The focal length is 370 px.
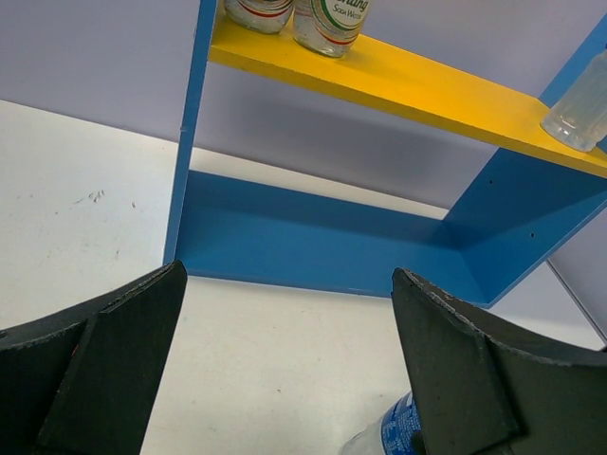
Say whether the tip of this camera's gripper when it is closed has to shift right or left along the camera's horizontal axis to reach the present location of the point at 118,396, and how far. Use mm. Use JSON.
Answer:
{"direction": "left", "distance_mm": 43}

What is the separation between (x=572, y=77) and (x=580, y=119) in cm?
14.9

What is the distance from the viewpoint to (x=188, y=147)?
0.348m

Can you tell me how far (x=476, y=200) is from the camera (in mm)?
661

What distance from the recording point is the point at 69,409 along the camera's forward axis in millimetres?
78

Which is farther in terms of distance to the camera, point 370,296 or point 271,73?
point 370,296

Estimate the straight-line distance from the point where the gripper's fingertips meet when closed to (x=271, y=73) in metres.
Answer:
0.211

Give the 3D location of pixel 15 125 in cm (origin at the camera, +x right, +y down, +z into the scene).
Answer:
(-42.4, -15.5, 54.3)

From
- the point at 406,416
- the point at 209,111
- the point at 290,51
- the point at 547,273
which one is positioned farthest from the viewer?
the point at 547,273

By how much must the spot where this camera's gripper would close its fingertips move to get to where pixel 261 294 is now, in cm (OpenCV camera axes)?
(-4.7, 6.5, 32.9)

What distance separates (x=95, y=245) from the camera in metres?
0.448

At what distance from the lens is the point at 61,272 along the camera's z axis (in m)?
0.408

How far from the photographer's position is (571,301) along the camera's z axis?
2.327ft

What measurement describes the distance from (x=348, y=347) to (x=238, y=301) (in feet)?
0.489

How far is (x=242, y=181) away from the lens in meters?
0.613

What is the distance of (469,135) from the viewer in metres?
0.360

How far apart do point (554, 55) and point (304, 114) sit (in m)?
0.410

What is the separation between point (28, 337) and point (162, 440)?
0.311m

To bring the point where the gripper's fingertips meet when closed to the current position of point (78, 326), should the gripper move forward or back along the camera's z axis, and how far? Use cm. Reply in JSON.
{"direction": "back", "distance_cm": 6.6}

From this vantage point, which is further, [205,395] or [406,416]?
[205,395]

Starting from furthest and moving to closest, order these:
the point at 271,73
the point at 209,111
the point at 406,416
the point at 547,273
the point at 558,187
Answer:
the point at 547,273, the point at 209,111, the point at 558,187, the point at 271,73, the point at 406,416

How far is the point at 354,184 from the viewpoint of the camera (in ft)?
2.411

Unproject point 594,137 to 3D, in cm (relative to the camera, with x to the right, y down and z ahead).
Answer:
(34.0, -10.7, 42.7)

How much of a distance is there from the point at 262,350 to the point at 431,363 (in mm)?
344

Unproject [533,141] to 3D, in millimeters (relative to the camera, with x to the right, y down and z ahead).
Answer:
(245, -93, 389)

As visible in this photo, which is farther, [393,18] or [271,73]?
[393,18]

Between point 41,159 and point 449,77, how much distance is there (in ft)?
1.831
